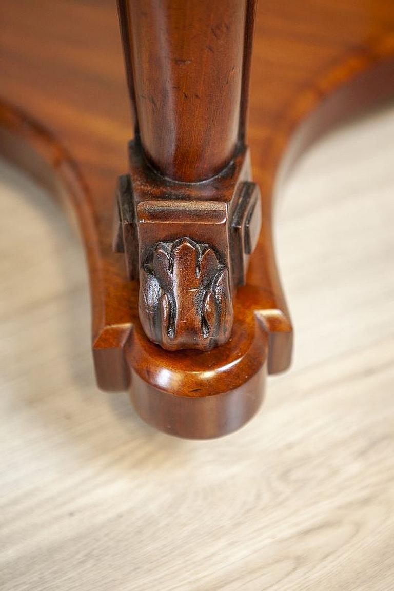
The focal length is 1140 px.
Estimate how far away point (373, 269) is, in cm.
79.5
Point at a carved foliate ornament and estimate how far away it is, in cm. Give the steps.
Position in the image: (185, 296)
Endpoints: (171, 241), (197, 348)
Apparent size = √((197 − 171)² + (348 − 241)²) = 110 px
Actual size ≈ 5.8 cm
Depth = focal length × actual size ÷ apparent size = 1140 × 5.8 ÷ 110 = 60.1 cm
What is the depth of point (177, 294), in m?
0.600
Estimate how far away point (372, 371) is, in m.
0.722
